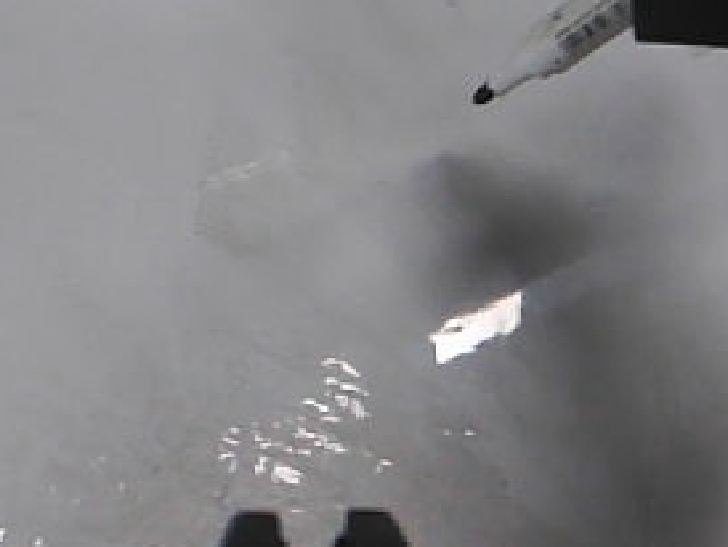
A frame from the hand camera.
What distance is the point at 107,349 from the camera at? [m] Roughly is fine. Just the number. 0.30
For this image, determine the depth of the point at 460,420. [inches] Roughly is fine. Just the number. 14
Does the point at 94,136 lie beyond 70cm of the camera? No
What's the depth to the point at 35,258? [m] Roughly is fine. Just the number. 0.30
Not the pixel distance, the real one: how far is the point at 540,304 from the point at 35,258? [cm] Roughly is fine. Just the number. 16
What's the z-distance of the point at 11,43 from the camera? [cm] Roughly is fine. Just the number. 31
